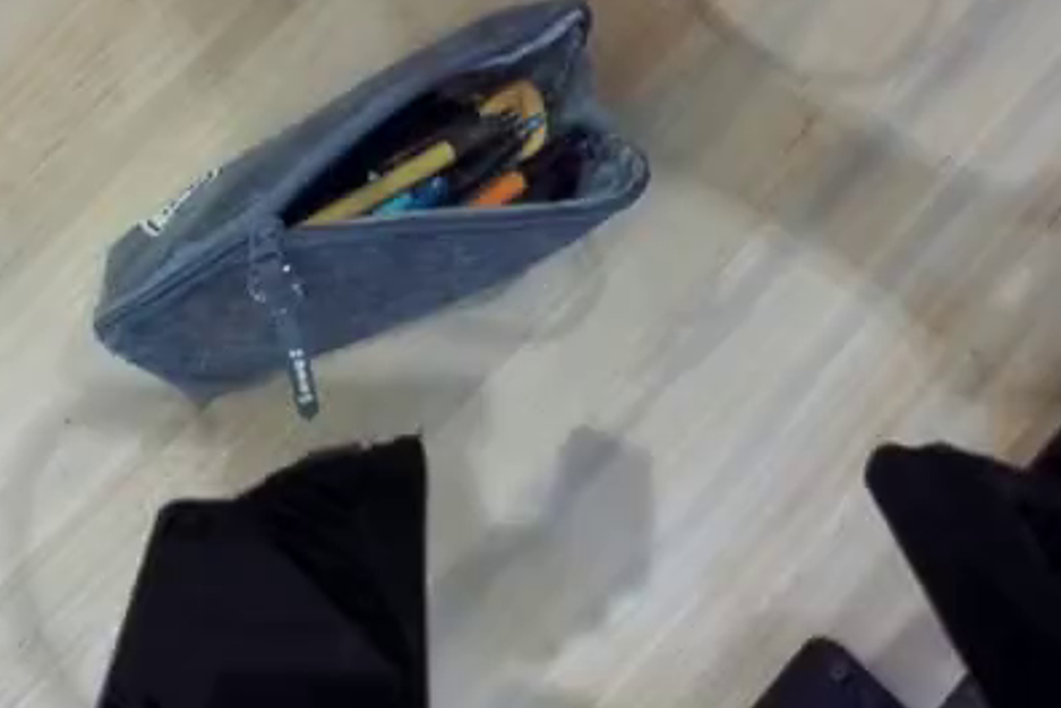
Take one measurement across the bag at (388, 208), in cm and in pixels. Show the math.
Actual span ≈ 22.8 cm
Opposite edges: (148, 368), (588, 76)
Span in pixels = √((588 − 148)² + (368 − 76)²) = 528 px
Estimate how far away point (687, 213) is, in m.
0.469
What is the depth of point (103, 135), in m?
0.434
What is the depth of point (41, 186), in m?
0.429
